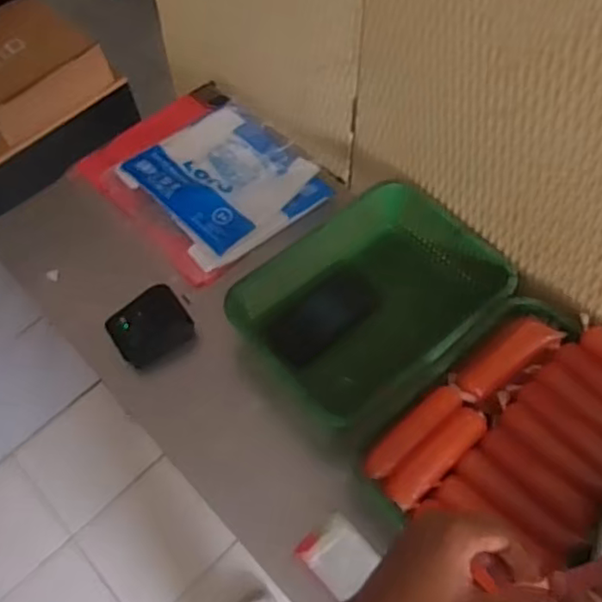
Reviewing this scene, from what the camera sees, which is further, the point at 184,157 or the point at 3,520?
the point at 3,520

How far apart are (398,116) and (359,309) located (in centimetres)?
29.2

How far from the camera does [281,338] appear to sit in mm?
916

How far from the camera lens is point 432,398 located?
76.4 cm

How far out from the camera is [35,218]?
41.47 inches

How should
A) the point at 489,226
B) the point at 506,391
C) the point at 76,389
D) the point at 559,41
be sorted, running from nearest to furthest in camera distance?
the point at 559,41 < the point at 506,391 < the point at 489,226 < the point at 76,389

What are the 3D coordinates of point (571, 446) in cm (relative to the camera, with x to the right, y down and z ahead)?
(31.6, 17.0, 73.6)

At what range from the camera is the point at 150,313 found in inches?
36.17

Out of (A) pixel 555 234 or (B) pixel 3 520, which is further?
(B) pixel 3 520

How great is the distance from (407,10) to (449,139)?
175 millimetres

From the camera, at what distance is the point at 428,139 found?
910mm

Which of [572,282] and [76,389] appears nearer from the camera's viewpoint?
[572,282]

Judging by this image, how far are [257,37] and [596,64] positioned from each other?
660 mm

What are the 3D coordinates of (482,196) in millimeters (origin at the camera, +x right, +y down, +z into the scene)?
(250, -143, 867)

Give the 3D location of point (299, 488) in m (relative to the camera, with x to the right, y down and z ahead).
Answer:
(-0.002, 0.250, 0.846)

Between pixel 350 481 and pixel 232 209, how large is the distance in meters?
0.47

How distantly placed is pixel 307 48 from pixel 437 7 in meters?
0.31

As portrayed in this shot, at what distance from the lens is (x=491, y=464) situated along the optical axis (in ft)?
2.37

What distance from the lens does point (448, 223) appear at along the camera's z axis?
3.042ft

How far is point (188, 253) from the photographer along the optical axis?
3.298 feet

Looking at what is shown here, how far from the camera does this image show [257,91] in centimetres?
121.6

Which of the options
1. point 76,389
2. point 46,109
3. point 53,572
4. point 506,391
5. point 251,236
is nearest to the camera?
point 506,391
